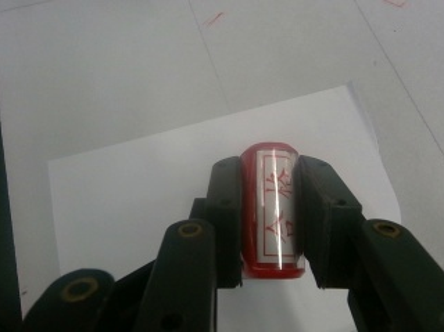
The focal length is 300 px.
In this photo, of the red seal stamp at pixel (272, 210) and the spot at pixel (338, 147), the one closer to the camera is the red seal stamp at pixel (272, 210).
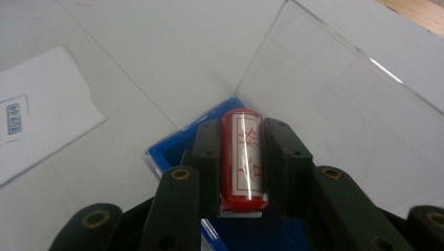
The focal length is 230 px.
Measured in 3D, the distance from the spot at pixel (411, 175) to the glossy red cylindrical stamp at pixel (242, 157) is 18.1 centimetres.
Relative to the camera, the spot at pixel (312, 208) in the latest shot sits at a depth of 7.0 centimetres.
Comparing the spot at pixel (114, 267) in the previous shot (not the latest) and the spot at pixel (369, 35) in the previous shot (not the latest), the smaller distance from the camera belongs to the spot at pixel (114, 267) in the previous shot (not the latest).
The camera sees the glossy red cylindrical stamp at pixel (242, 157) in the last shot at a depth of 8.8 centimetres.
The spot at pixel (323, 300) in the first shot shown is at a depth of 12.1 centimetres.
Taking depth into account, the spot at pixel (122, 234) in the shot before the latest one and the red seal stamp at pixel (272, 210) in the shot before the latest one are 7.5 centimetres apart.
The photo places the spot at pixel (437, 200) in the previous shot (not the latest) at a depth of 13.2 centimetres.
